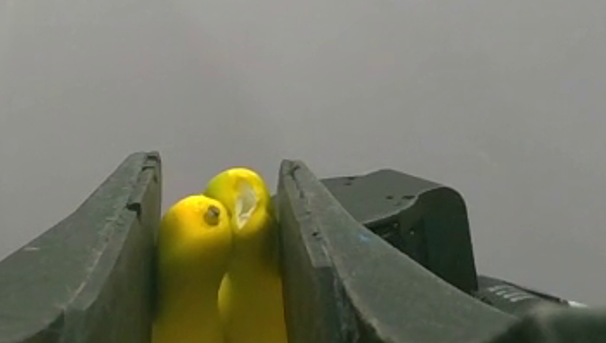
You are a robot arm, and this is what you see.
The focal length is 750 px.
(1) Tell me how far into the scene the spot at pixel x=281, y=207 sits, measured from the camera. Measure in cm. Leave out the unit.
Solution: 12.9
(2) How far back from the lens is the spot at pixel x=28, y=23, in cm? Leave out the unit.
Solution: 68.5
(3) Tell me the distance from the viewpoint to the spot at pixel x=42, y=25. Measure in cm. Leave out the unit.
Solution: 68.4
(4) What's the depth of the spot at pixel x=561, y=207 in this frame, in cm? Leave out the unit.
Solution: 67.2
